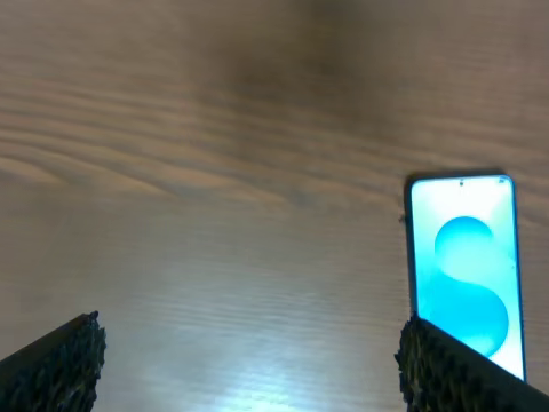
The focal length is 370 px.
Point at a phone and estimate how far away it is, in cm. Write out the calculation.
Pixel: (459, 201)
Endpoints: (410, 280), (519, 274)
Span in the image = sqrt((519 - 410)^2 + (280 - 274)^2) = 109 px
Actual span: about 7.7 cm
Distance from the camera = focal length * actual span / span in the image = 370 * 7.7 / 109 = 26.1 cm
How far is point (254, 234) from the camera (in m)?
0.27
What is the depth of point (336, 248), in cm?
26.7
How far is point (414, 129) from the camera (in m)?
0.27
